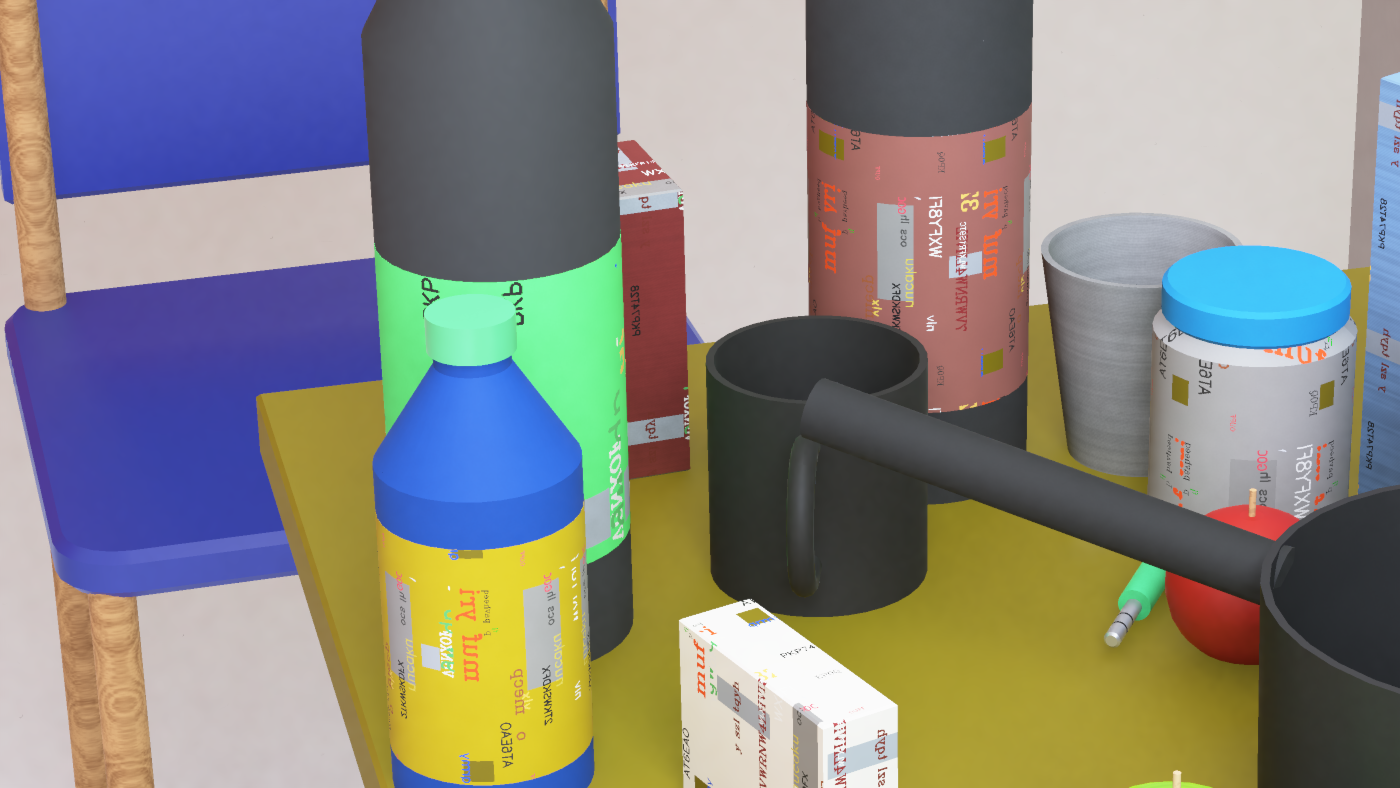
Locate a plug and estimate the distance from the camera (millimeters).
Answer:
[1136,601], 1364 millimeters

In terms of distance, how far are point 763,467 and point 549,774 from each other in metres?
0.169

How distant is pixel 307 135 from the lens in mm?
2482

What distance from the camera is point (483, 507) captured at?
1197 millimetres

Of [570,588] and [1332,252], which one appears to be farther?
[1332,252]

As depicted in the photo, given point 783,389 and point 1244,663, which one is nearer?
point 1244,663

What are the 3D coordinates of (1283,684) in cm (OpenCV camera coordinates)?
(18.4, 9.2, 116.5)

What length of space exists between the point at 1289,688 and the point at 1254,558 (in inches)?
2.42

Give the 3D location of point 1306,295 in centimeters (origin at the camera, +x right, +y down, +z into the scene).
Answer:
(22.8, -3.7, 138.4)

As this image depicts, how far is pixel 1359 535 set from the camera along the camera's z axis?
4.094 ft

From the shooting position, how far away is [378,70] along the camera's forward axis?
4.153ft

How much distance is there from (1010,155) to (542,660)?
315mm

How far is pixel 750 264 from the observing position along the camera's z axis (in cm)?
374.5

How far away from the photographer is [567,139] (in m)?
1.266

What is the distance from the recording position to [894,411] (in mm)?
1255

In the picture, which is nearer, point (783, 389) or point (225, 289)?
point (783, 389)

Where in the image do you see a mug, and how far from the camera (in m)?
(802,492), 1.322 m

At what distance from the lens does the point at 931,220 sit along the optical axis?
4.640 ft

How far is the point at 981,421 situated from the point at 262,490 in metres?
0.839
